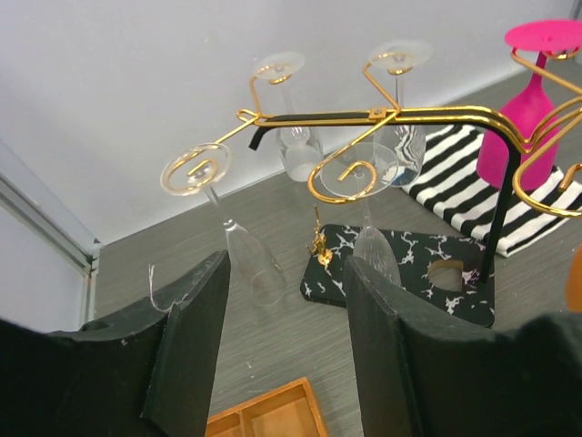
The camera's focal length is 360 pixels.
For this image, is the camera closer to the surface at (39,86) or not, when compared with the surface at (569,35)? Yes or no? No.
In terms of distance to the camera, which is greater: the surface at (282,403) or the surface at (119,68)? The surface at (119,68).
I want to know how far the surface at (368,409) is from the camera. Write numbers in words. Ten centimetres.
Less than 40 centimetres from the camera: is that where the surface at (316,292) is? Yes or no? No.
If you measured straight from the surface at (282,403) to the surface at (328,318) with a ruler, what would you get? Write numbers in words. Thirteen centimetres.
